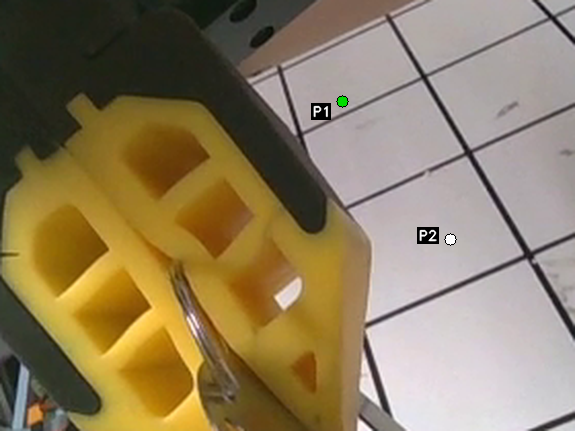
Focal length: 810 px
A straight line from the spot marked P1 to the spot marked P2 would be 184 millimetres long.
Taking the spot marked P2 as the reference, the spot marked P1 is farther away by 145 millimetres.
